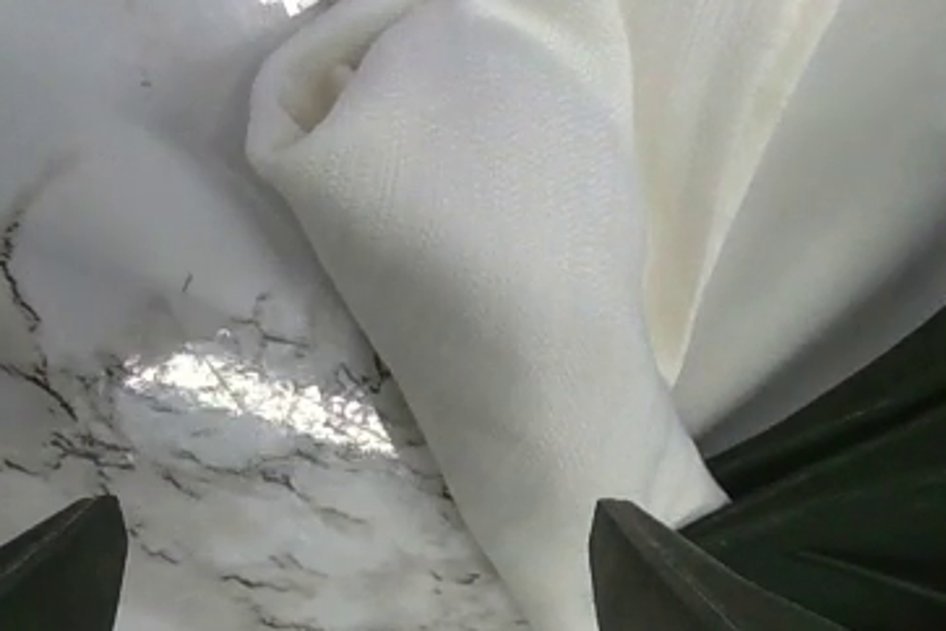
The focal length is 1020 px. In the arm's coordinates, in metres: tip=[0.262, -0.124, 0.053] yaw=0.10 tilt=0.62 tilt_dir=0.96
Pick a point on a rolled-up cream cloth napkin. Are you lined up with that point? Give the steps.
Rolled-up cream cloth napkin: pixel (741, 66)
Spot straight below the gripper: (268, 420)
Error right in the picture ~ 0.096 m
Error up in the picture ~ 0.057 m
Picture right, in the arm's axes = (cos(yaw), sin(yaw)) = (cos(0.10), sin(0.10)) = (0.995, 0.100)
Picture up, in the arm's axes = (-sin(yaw), cos(yaw)) = (-0.100, 0.995)
Move = error right * picture right + error up * picture up = 0.096 * (0.995, 0.100) + 0.057 * (-0.100, 0.995) = (0.090, 0.066) m
New position = tip + move = (0.262, -0.124) + (0.090, 0.066) = (0.352, -0.058) m
Distance to move = sqrt(0.090**2 + 0.066**2) = 0.112 m
Lined up (within 0.02 m)? 0.112 >= 0.02, so no
